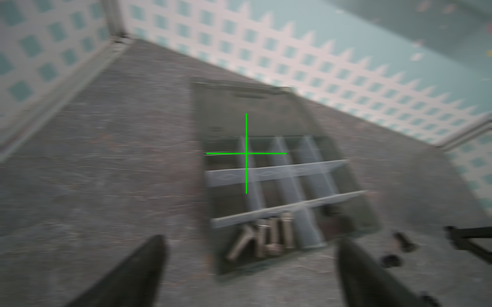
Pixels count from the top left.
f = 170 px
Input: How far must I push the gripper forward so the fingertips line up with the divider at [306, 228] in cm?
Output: 12.8
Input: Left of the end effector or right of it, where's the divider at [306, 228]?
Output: right
